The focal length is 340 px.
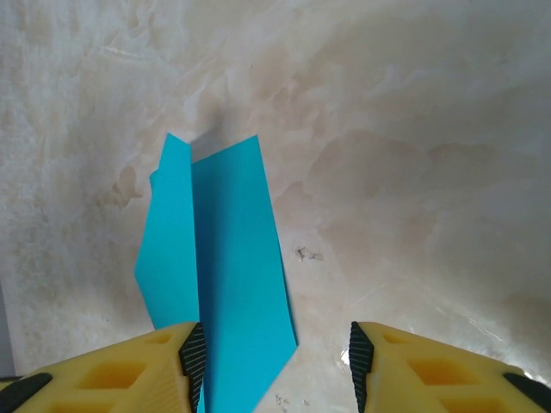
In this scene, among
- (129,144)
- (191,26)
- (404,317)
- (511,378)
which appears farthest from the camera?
(129,144)

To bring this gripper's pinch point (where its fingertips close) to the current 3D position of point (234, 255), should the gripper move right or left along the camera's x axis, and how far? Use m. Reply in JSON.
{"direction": "left", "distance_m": 0.022}

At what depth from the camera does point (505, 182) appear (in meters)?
0.097

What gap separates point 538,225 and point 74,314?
15.64 inches

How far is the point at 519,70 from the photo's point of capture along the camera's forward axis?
9.2 cm

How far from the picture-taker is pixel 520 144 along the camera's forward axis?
0.307 ft

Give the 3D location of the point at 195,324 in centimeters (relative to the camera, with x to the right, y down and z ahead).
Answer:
(-2.1, 3.0, 8.7)

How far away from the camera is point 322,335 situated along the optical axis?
0.476 ft

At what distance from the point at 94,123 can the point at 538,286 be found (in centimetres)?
29.5

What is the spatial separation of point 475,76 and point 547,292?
0.065 metres

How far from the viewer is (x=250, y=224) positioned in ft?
0.545

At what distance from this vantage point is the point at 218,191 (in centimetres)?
17.9

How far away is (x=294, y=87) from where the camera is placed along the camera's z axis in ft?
0.463

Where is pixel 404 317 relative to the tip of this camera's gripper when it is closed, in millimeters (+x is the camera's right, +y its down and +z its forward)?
(45, 3, 27)

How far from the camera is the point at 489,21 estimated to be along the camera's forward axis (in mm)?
95

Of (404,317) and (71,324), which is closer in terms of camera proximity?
(404,317)

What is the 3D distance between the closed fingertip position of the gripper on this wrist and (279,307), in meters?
0.067

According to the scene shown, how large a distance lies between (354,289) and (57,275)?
36.7cm

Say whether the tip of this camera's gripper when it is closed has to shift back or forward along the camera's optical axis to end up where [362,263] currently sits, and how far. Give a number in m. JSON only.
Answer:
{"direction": "forward", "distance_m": 0.036}

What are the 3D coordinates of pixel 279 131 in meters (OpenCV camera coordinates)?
(0.002, -0.035, 0.149)

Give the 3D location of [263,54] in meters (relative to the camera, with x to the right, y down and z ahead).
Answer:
(-0.006, -0.069, 0.150)

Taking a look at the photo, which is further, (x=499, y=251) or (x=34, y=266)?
(x=34, y=266)

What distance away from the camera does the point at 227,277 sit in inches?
7.13

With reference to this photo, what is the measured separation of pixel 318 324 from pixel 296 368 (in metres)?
0.028

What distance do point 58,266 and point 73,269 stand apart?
4.8 centimetres

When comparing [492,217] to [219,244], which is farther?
[219,244]

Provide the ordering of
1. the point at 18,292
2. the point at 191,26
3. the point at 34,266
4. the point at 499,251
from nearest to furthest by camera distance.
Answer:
the point at 499,251
the point at 191,26
the point at 34,266
the point at 18,292
